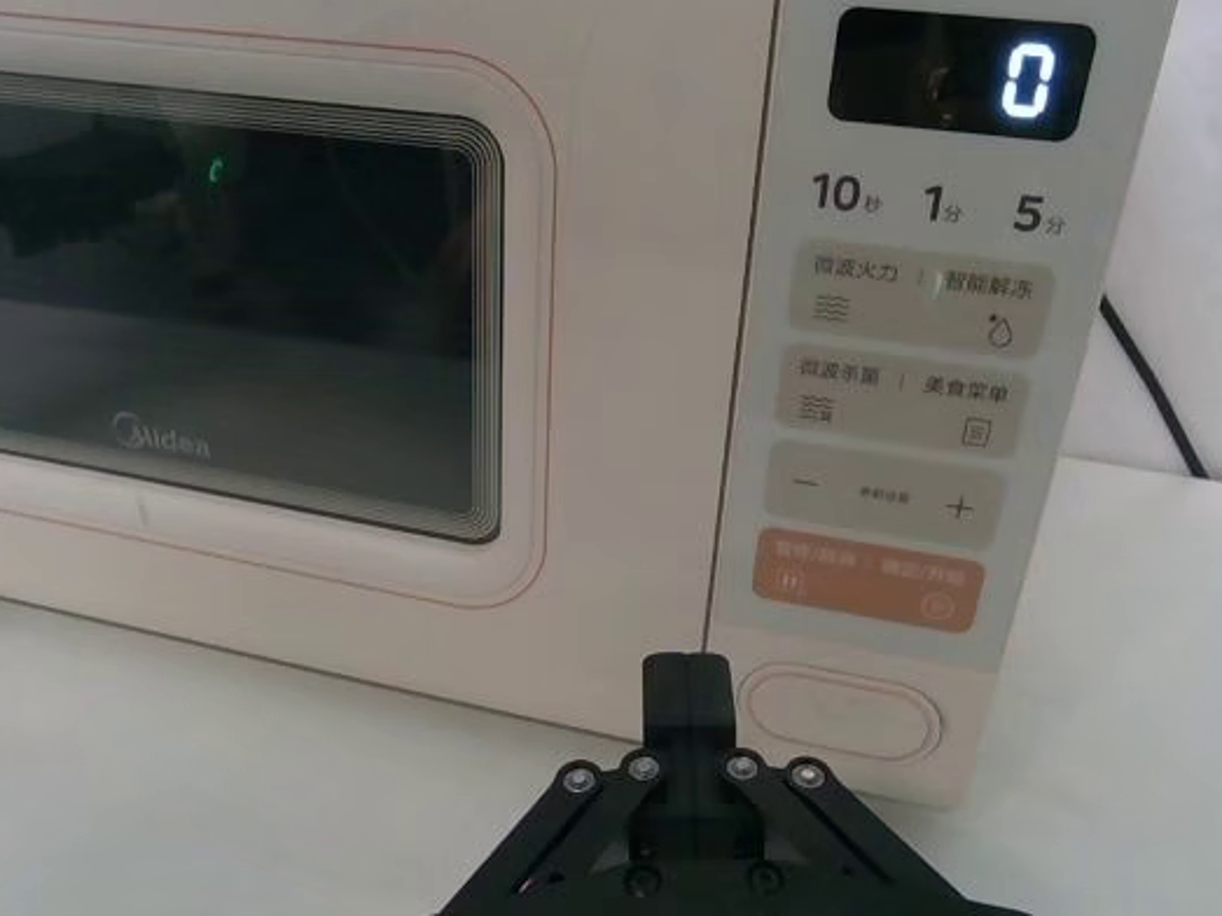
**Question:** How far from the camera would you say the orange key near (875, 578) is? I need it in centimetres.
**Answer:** About 23.9 centimetres

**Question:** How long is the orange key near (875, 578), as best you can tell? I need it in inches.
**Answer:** About 2.3 inches

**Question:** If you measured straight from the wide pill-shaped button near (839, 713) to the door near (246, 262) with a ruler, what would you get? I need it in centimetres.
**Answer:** About 20.7 centimetres

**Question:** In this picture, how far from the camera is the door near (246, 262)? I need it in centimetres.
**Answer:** About 25.3 centimetres

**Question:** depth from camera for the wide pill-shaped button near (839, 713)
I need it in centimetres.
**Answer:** About 25.7 centimetres

